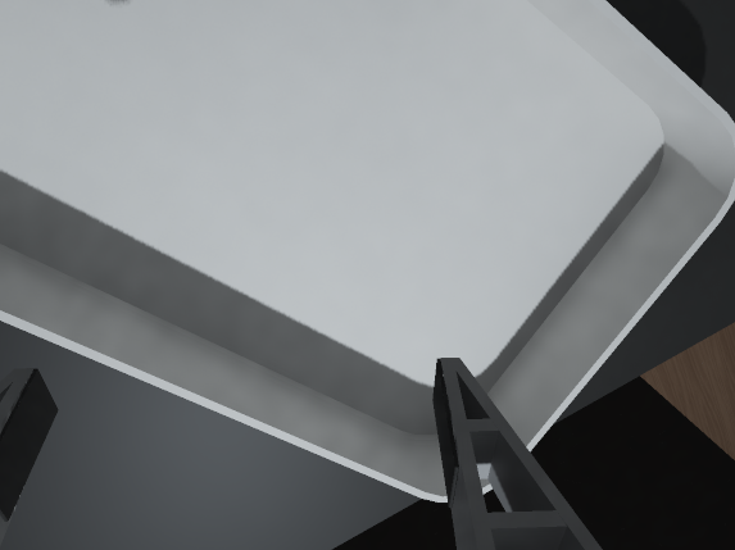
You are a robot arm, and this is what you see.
(1) i need the depth for the tray at <326, 181>
Reply in plain English.
Solution: 23.8 centimetres from the camera.
(2) Find the distance between the spot at pixel <607, 249> and the camera. Reply in plain English.
Solution: Approximately 27.1 centimetres.
(3) Between the spot at pixel <481, 17> and the spot at pixel <615, 173>, what's closest to the camera? Reply in plain English.
Solution: The spot at pixel <481, 17>, by the look of it.
(4) How far is the spot at pixel <431, 236> to the tray at <326, 181>? Reply in plain English.
Solution: Best guess: 5.1 centimetres.
(5) Give the depth of the spot at pixel <35, 517> relative to the camera. Reply in plain English.
Solution: Approximately 27.5 centimetres.
(6) What is the distance between the spot at pixel <381, 186> and the spot at pixel <35, 517>, measured point to point? Reply in plain English.
Solution: About 21.6 centimetres.
(7) Any idea how far the spot at pixel <481, 17> is from the spot at pixel <650, 163>? Reply in plain English.
Solution: The distance is about 10.1 centimetres.
(8) What's the camera depth reading for the spot at pixel <381, 186>? Reply in plain English.
Solution: The depth is 24.3 centimetres.
